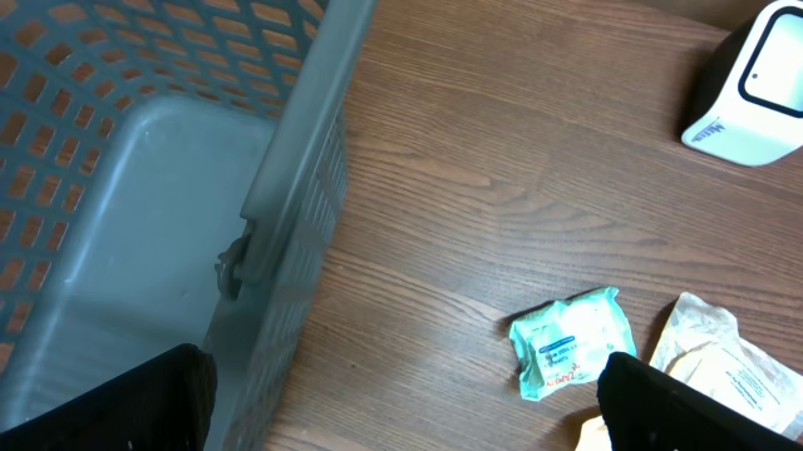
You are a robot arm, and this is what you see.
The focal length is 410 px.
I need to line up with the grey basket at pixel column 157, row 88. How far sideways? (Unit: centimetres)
It comes to 23.3 centimetres to the left.
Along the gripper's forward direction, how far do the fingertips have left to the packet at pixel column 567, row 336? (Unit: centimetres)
21.5 centimetres in the pointing direction.
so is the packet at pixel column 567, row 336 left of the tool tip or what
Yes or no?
No.
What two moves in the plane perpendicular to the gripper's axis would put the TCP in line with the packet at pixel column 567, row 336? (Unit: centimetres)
Go 14.9 centimetres to the right and 17.8 centimetres down.
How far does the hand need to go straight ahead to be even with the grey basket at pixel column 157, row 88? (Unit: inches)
I'd say 13.1 inches.
